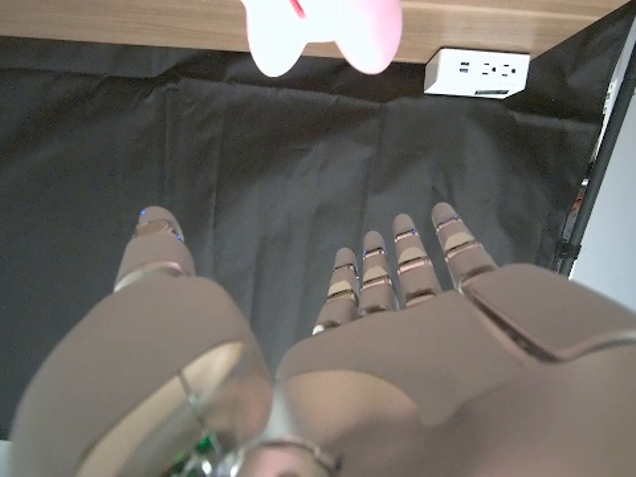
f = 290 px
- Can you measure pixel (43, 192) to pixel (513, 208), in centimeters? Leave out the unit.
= 91.0
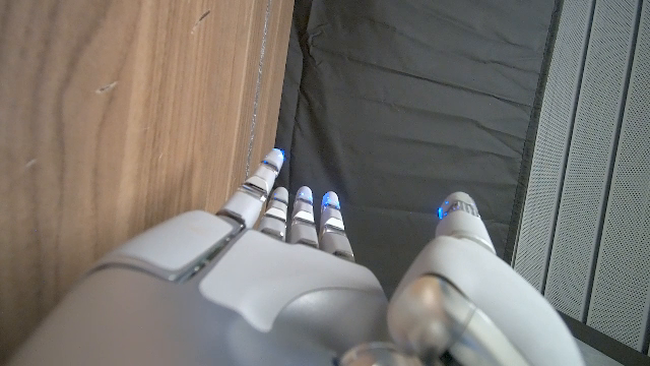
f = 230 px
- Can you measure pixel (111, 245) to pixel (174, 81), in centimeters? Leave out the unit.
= 10.4
